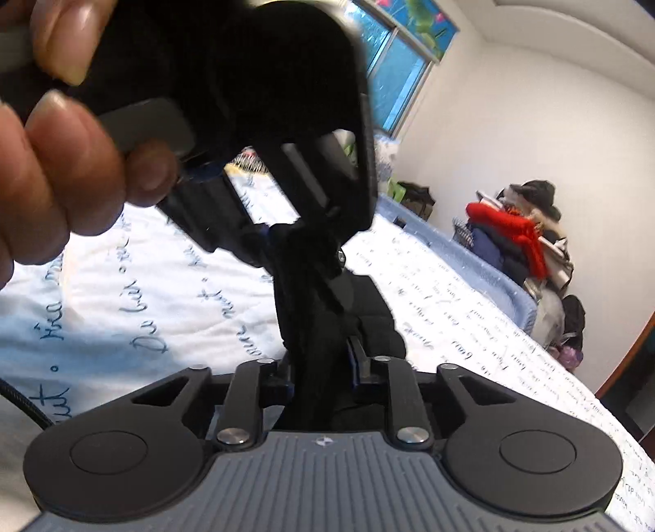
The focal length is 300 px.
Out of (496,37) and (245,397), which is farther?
(496,37)

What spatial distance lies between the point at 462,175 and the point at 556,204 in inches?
36.93

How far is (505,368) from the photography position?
0.363 metres

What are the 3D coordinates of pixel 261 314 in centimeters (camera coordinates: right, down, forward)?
(-5.1, 3.1, 24.2)

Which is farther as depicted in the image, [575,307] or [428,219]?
[428,219]

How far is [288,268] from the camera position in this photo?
0.143 meters

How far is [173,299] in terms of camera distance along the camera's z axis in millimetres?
207

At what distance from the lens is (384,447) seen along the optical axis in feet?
0.177

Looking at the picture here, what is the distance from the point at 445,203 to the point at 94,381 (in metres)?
2.947

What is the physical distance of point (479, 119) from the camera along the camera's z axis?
2.398 meters

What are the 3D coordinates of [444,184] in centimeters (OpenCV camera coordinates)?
(113.0, -86.6, 269.3)

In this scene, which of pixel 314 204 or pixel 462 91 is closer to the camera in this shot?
pixel 314 204

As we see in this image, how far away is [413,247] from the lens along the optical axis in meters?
0.721

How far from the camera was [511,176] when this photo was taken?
2.192 meters

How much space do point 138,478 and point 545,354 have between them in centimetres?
69.4

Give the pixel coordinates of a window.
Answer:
(401, 53)

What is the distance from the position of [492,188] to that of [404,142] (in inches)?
36.20

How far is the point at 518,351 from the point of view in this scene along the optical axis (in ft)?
1.466
